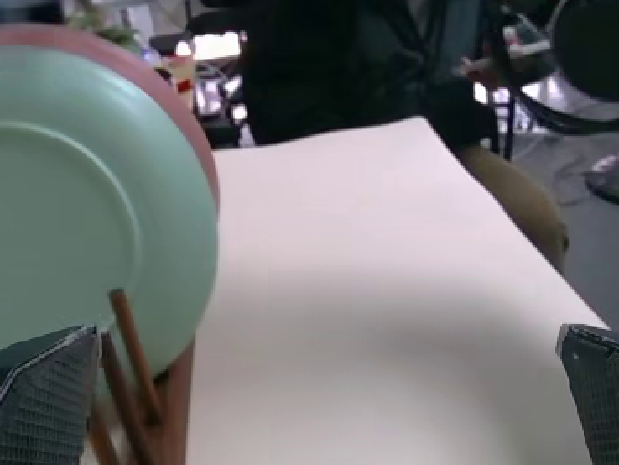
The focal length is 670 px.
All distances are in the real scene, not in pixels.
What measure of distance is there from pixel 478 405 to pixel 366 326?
0.094 m

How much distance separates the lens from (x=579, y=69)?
333 millimetres

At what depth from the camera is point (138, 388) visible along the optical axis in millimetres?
308

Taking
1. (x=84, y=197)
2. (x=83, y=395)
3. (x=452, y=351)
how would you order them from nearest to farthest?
(x=83, y=395) < (x=84, y=197) < (x=452, y=351)

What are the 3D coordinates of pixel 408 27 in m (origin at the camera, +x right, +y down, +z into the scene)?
(0.146, -0.305, 1.028)

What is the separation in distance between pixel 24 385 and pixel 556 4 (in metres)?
0.328

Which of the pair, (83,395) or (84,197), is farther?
(84,197)

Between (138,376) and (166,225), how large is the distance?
0.240ft

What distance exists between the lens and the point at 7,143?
0.982ft

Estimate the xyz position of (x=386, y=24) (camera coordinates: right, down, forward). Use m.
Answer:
(0.114, -0.309, 1.026)

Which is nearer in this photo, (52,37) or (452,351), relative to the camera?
(52,37)

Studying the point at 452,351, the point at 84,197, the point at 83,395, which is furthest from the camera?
the point at 452,351

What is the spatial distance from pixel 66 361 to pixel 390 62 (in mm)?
1007

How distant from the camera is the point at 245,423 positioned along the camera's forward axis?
33.7cm

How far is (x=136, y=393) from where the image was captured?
313 mm

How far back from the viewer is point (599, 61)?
1.066ft

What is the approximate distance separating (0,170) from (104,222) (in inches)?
2.08

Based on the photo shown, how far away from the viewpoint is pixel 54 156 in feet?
0.994

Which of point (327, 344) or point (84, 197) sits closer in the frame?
point (84, 197)

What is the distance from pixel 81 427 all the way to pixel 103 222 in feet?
0.752

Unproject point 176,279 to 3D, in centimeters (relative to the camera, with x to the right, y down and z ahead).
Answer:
(-6.5, 2.4, 32.2)

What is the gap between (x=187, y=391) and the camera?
351 mm

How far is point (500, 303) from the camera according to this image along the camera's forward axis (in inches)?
16.45
